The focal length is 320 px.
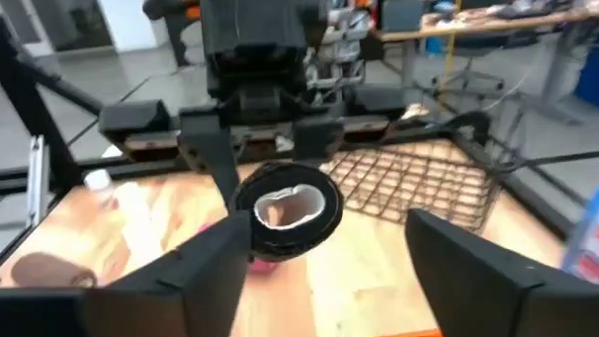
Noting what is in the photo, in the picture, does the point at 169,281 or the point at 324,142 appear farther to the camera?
the point at 324,142

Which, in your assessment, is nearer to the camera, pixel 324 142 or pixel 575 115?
pixel 324 142

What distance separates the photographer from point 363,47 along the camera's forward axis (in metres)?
2.220

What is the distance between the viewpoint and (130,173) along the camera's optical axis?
1.945 ft

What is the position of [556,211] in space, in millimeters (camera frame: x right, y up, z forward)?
(314, -53, 389)

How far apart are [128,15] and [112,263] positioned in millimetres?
5405

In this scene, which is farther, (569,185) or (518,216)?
(569,185)

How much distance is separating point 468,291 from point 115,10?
578.5 cm

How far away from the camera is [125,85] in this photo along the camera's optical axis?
377.1 centimetres

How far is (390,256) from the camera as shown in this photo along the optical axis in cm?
38.1

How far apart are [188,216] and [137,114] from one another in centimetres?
33.3

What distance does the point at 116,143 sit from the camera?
18.3 cm

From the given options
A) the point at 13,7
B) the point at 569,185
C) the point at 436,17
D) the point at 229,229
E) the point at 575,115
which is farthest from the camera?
the point at 13,7

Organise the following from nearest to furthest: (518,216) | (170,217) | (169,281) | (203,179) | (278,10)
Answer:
(169,281)
(278,10)
(518,216)
(170,217)
(203,179)

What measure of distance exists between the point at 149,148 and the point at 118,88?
4.189 m

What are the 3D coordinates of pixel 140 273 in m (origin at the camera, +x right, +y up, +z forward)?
(-0.032, -0.021, 0.063)

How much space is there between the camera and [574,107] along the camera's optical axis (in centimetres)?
264.7

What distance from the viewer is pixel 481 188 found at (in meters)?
0.469

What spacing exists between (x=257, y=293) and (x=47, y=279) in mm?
243

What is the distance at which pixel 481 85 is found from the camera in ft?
10.368

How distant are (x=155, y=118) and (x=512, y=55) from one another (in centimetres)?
451.7

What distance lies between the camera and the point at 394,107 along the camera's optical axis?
19.3 centimetres

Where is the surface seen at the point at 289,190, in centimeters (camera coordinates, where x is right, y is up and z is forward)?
(-0.4, -0.8, 12.3)
